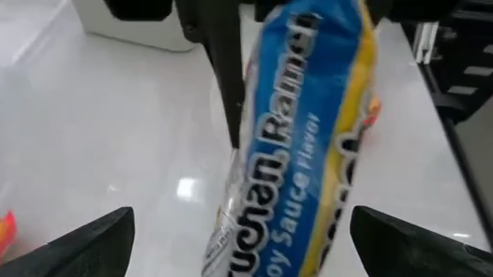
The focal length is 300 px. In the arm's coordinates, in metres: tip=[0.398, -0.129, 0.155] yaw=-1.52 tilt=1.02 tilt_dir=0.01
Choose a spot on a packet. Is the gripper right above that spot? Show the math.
Packet: pixel (310, 68)
Going straight down, the gripper lands at: (244, 224)
Offset right in the picture ≈ 0.010 m
Offset up in the picture ≈ 0.014 m
Picture right, in the arm's axes = (cos(yaw), sin(yaw)) = (cos(-1.52), sin(-1.52)) = (0.051, -0.999)
Picture up, in the arm's axes = (-sin(yaw), cos(yaw)) = (0.999, 0.051)
Move = offset right × picture right + offset up × picture up = 0.010 × (0.051, -0.999) + 0.014 × (0.999, 0.051) = (0.014, -0.009) m
Goal = tip + move = (0.398, -0.129) + (0.014, -0.009) = (0.412, -0.138) m
Distance to move = √(0.014² + (-0.009)²) = 0.017 m
Lined up (within 0.02 m)? 0.017 < 0.02, so yes
